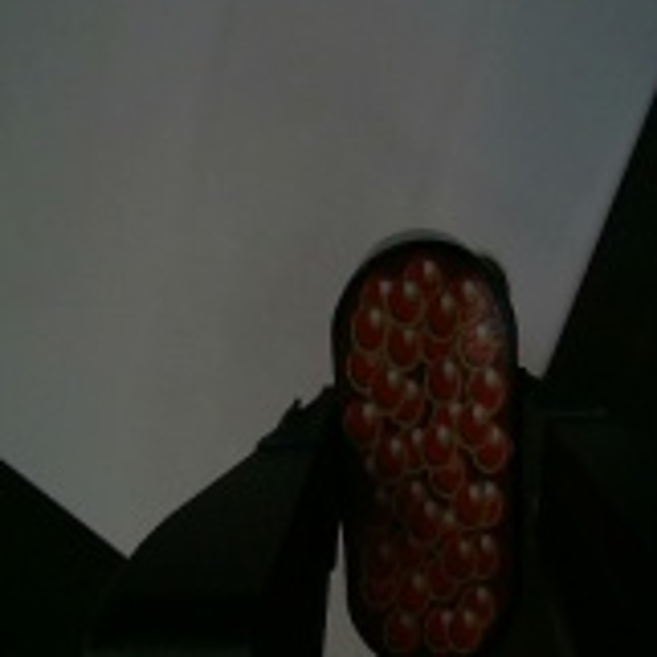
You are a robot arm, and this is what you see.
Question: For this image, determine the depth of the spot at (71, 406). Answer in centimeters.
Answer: 33.3 centimeters.

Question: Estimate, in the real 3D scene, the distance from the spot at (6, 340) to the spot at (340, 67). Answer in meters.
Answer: 0.203 meters.

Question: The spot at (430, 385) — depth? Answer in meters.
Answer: 0.122 meters.

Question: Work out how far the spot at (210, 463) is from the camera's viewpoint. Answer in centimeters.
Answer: 31.5 centimeters.

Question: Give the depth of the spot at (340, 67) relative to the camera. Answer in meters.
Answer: 0.267 meters.

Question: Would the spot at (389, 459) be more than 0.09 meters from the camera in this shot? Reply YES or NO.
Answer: YES.

